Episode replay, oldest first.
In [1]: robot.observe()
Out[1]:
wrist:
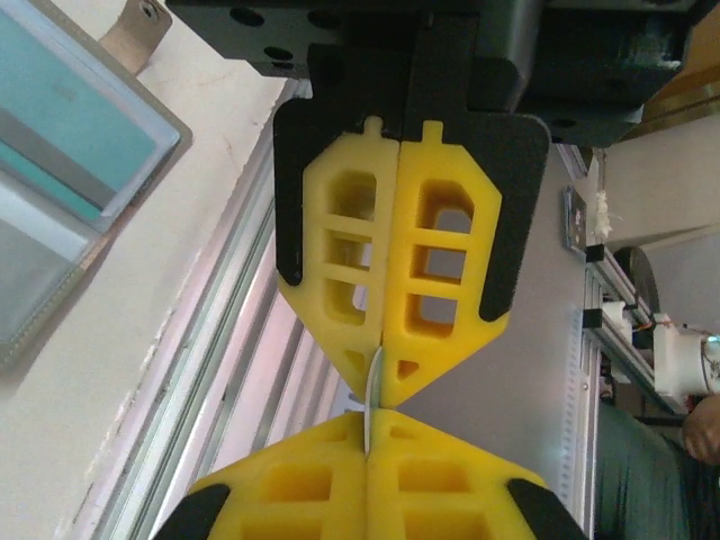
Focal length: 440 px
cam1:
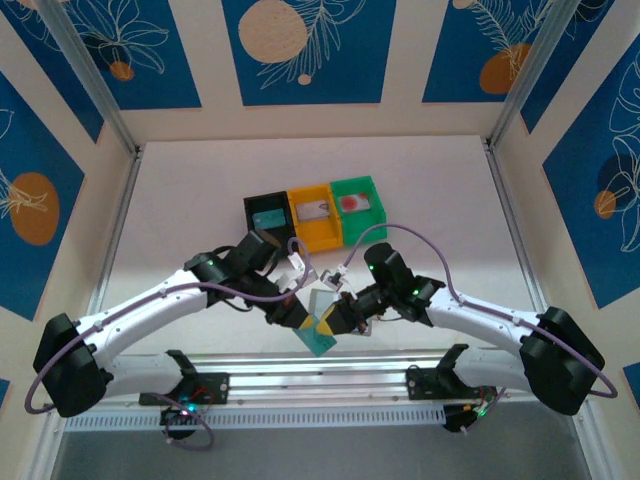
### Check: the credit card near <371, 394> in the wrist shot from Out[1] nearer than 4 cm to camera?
no

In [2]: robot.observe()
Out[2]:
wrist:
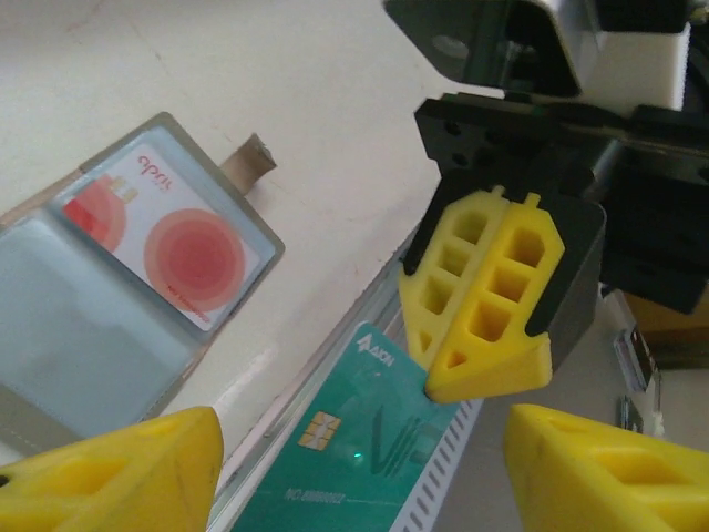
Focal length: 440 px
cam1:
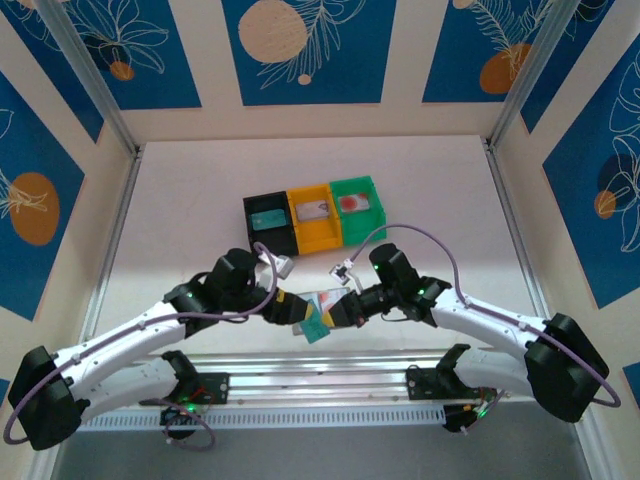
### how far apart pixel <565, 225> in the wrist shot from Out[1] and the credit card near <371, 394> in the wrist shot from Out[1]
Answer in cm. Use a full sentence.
The distance separating pixel <565, 225> in the wrist shot from Out[1] and the credit card near <371, 394> in the wrist shot from Out[1] is roughly 62.9 cm.

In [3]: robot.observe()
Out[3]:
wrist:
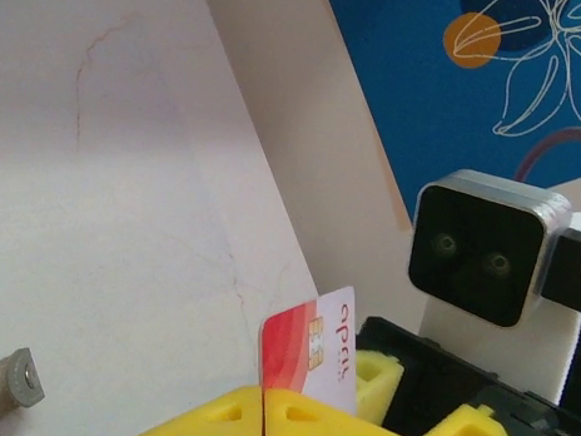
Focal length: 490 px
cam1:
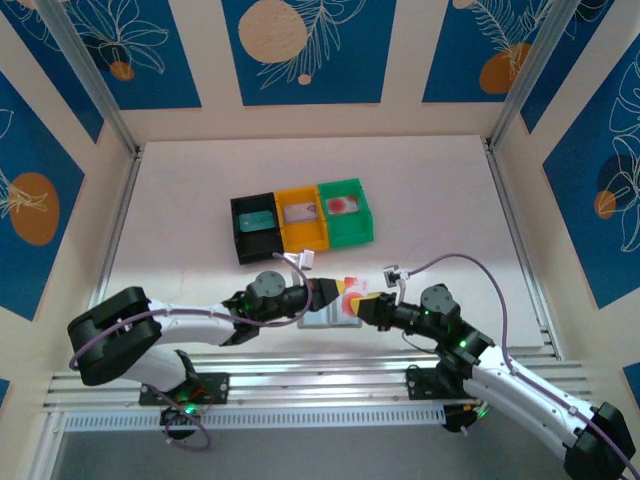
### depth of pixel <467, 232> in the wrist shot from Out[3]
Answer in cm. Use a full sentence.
The depth of pixel <467, 232> in the wrist shot from Out[3] is 16.0 cm.

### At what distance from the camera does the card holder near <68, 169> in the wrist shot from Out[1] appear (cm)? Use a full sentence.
The camera is separated from the card holder near <68, 169> in the wrist shot from Out[1] by 20.1 cm.

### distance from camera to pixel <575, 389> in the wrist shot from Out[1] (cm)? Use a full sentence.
The picture puts pixel <575, 389> in the wrist shot from Out[1] at a depth of 59.8 cm.

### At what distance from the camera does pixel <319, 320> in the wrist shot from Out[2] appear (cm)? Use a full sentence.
Pixel <319, 320> in the wrist shot from Out[2] lies at roughly 28.5 cm from the camera.

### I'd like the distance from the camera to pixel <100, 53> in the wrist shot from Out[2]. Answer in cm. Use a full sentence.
Seen from the camera, pixel <100, 53> in the wrist shot from Out[2] lies at a depth of 22.2 cm.

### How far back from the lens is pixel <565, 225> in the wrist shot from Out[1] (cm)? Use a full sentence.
The distance between the lens and pixel <565, 225> in the wrist shot from Out[1] is 64.1 cm.

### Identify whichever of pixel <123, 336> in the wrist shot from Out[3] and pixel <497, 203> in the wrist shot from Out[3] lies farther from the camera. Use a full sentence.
In terms of distance to the camera, between pixel <123, 336> in the wrist shot from Out[3] and pixel <497, 203> in the wrist shot from Out[3] the larger belongs to pixel <123, 336> in the wrist shot from Out[3].

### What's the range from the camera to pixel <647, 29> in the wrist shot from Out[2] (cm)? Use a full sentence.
Pixel <647, 29> in the wrist shot from Out[2] appears at a camera distance of 8.8 cm.

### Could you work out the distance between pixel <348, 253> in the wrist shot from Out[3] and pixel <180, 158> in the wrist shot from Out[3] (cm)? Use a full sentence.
Measured point to point, pixel <348, 253> in the wrist shot from Out[3] and pixel <180, 158> in the wrist shot from Out[3] are 32.2 cm apart.

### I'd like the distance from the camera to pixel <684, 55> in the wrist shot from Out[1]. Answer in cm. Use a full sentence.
The distance from the camera to pixel <684, 55> in the wrist shot from Out[1] is 8.6 cm.

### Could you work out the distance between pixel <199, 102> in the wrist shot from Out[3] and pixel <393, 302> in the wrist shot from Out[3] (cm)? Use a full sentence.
The vector from pixel <199, 102> in the wrist shot from Out[3] to pixel <393, 302> in the wrist shot from Out[3] has a length of 36.5 cm.

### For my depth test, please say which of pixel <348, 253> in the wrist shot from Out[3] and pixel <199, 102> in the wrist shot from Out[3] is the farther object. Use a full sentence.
For pixel <348, 253> in the wrist shot from Out[3] versus pixel <199, 102> in the wrist shot from Out[3], the deeper object is pixel <348, 253> in the wrist shot from Out[3].

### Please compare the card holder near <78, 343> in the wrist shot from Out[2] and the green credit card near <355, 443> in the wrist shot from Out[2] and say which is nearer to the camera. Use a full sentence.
Comparing how far the card holder near <78, 343> in the wrist shot from Out[2] and the green credit card near <355, 443> in the wrist shot from Out[2] are from the camera, the nearer is the green credit card.

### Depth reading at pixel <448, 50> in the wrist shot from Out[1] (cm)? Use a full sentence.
Pixel <448, 50> in the wrist shot from Out[1] is at a depth of 7.4 cm.

